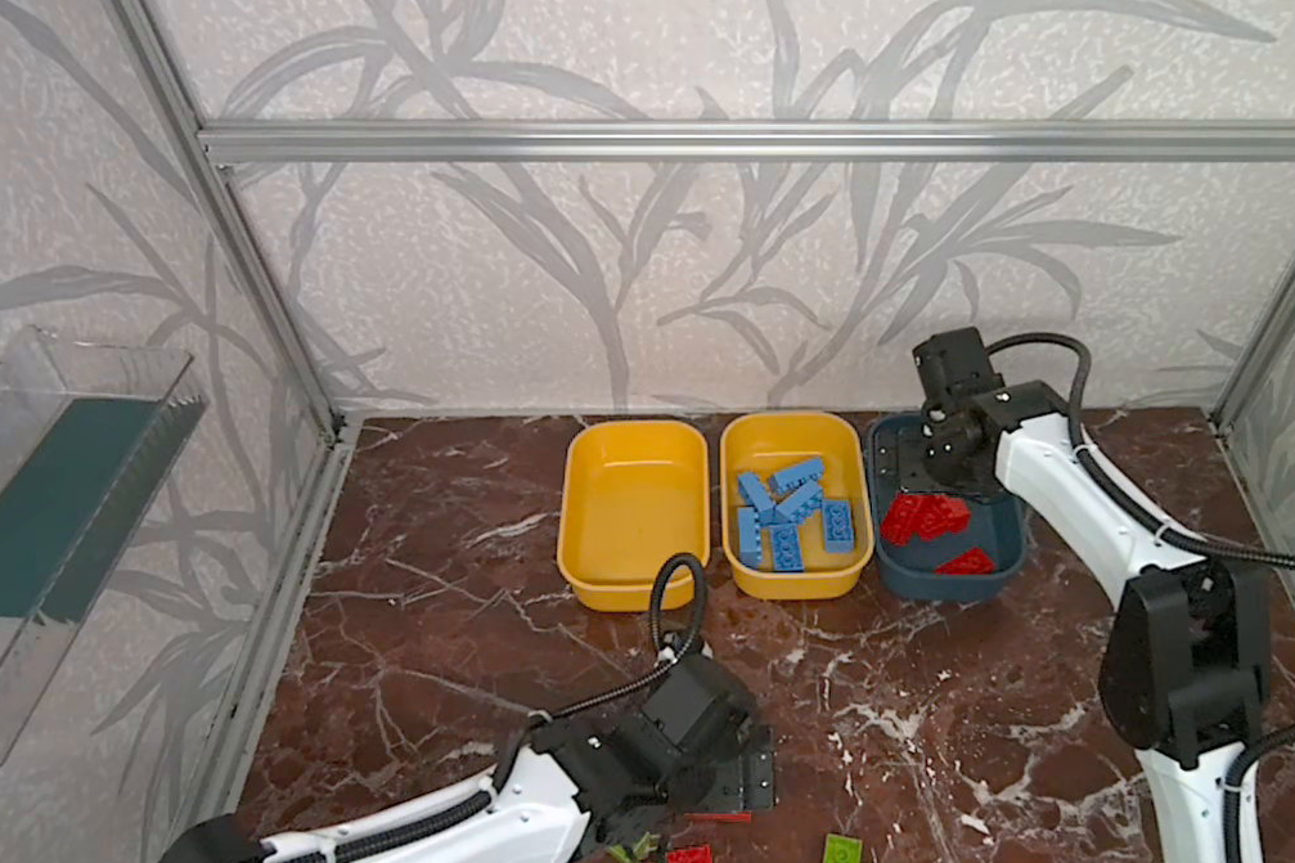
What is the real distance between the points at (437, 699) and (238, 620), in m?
0.283
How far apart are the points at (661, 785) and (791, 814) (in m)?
0.295
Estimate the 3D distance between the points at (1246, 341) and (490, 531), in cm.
96.2
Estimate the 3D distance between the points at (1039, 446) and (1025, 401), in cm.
5.8
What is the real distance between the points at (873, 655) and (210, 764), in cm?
70.0
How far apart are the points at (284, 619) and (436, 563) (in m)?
0.176
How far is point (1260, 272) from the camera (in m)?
1.110
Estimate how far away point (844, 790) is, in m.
0.911
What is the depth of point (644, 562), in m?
1.075
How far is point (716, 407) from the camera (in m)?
1.263
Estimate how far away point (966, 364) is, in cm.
83.0
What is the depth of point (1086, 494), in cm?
67.5
